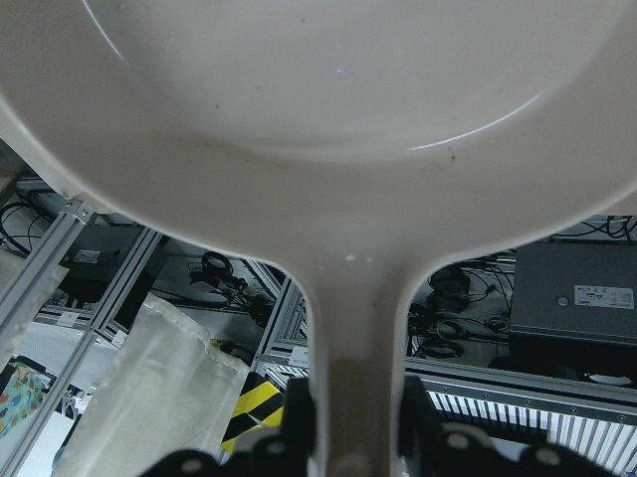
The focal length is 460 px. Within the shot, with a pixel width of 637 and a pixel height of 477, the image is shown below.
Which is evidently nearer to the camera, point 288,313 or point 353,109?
point 353,109

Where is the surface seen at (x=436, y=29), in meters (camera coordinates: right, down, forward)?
(0.041, -0.075, 0.164)

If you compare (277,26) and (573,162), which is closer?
(573,162)

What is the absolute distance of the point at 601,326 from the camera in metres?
1.16

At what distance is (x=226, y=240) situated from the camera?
0.14 m

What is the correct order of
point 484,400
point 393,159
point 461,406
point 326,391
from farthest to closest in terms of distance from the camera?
point 461,406 → point 484,400 → point 393,159 → point 326,391

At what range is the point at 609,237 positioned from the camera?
4.351 feet

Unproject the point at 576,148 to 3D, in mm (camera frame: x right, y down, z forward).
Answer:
(83, -29, 148)

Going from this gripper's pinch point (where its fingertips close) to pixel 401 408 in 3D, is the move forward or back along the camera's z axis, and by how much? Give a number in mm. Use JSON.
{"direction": "back", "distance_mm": 20}

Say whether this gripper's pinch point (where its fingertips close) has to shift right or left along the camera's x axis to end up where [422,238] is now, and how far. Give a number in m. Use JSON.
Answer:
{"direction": "right", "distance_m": 0.020}

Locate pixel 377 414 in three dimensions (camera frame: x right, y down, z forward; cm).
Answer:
(1.7, 5.0, 13.3)

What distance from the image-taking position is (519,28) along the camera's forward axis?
161 millimetres

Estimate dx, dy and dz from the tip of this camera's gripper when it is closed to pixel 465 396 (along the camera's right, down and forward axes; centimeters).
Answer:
(27.9, 25.5, 76.3)

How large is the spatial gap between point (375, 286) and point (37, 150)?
10.4 cm

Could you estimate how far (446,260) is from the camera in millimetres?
139

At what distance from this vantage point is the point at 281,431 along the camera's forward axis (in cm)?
12.2

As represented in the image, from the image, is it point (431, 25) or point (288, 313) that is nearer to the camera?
point (431, 25)

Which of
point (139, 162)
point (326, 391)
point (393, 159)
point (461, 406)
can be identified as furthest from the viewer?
point (461, 406)

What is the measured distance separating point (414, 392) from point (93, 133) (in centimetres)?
13.2

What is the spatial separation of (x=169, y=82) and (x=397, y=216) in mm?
100

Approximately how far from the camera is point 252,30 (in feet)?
0.55

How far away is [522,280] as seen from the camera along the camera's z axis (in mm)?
1317

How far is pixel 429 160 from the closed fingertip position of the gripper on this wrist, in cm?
9.3

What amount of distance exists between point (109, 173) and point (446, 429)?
123 millimetres

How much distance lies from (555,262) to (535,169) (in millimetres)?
1320

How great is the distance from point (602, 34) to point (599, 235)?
138.2 cm

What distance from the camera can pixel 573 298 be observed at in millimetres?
1226
